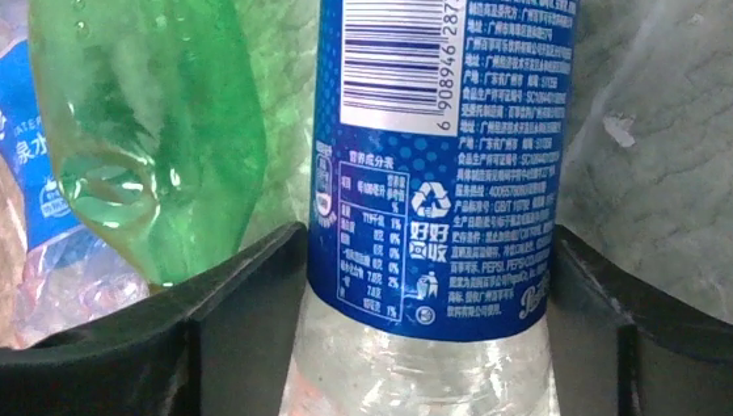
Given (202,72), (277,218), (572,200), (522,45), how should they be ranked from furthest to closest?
(277,218) > (202,72) > (572,200) > (522,45)

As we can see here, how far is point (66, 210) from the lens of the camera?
20.5 cm

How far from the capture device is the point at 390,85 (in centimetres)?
10.8

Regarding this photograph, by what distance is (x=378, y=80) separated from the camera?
0.109m

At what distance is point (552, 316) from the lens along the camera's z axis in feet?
0.420

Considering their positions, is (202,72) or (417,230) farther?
(202,72)

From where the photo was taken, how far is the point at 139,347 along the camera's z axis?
7.7 centimetres

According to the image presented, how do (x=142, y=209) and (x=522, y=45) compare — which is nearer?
(x=522, y=45)

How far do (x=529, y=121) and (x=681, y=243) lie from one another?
0.055 metres

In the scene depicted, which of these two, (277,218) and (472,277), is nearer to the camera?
(472,277)

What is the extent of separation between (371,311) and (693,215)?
0.258ft

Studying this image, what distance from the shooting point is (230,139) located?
175 mm

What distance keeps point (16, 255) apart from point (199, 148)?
21.3 centimetres

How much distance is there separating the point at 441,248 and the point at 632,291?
37 millimetres

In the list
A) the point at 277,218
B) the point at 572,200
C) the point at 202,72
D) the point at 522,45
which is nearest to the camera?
the point at 522,45

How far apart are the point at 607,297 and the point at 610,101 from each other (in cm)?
6.3

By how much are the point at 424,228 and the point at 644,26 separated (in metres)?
0.073

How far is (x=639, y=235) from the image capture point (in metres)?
0.135

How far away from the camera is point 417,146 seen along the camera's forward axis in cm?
10.9

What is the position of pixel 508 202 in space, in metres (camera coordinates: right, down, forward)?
(0.029, -0.001, 0.112)

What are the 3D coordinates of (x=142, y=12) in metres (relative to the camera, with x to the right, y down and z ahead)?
(-0.060, -0.053, 0.160)

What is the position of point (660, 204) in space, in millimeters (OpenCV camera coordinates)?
(72, -1, 130)

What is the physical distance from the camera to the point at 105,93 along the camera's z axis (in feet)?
0.533
